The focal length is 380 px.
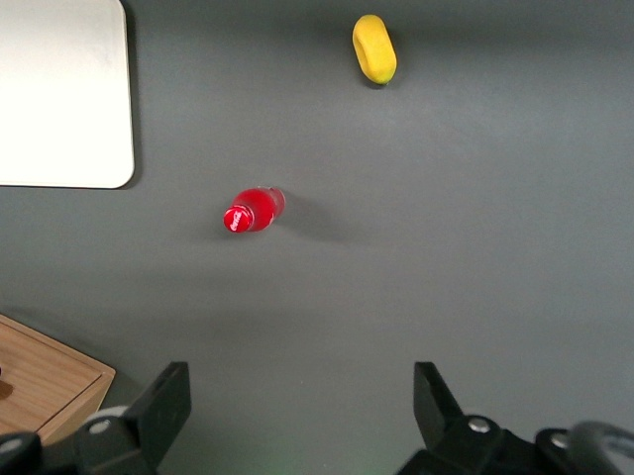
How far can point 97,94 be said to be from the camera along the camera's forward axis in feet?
1.775

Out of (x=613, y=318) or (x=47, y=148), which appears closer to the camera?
(x=47, y=148)

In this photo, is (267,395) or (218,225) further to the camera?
(267,395)

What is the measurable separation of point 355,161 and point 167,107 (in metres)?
0.280

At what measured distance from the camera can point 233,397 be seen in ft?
2.051

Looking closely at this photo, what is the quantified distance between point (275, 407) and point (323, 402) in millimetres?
79

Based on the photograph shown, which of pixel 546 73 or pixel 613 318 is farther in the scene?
pixel 613 318

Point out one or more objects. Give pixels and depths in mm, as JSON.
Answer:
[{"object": "cabinet", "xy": [45, 382], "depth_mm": 535}]

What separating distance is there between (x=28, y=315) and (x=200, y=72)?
46.6 centimetres

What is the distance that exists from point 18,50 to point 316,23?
41.9 centimetres

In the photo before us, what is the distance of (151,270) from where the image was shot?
23.11 inches

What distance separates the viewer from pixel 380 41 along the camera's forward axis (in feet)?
1.561

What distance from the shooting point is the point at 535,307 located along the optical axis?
602mm

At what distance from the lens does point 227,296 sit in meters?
0.595

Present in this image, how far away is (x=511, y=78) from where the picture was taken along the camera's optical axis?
1.773 ft

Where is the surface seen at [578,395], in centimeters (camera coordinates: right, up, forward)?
(42.7, -26.3, 63.0)

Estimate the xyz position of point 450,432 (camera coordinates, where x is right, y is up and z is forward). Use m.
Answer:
(0.032, -0.049, 0.095)

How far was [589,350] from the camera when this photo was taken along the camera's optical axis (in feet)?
2.021
